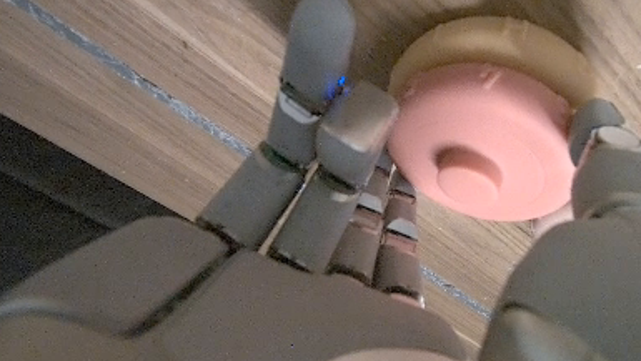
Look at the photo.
> From the camera, how far is the tan base disc @ (498, 49)?
Options: 0.28 m | 0.44 m | 0.18 m | 0.11 m
0.11 m
> What distance is point (203, 118) from the camera at?
Options: 0.15 m | 0.42 m | 0.70 m | 0.26 m
0.26 m
> What's the distance from my viewpoint to point (415, 7)?
Options: 0.13 m | 0.25 m
0.13 m
> Of the two, point (163, 42) and point (122, 117), which is closest to the camera?
Options: point (122, 117) | point (163, 42)
point (163, 42)
